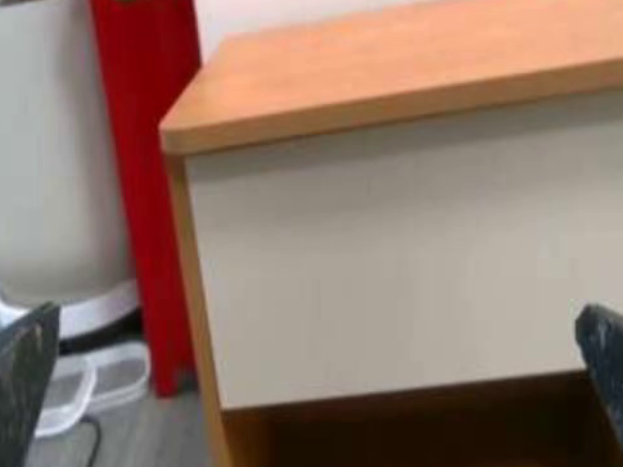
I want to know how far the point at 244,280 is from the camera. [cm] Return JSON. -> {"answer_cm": 42.4}
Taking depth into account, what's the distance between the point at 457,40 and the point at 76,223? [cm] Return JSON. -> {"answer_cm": 75.5}
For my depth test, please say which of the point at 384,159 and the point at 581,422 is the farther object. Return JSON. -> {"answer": "point at 581,422"}
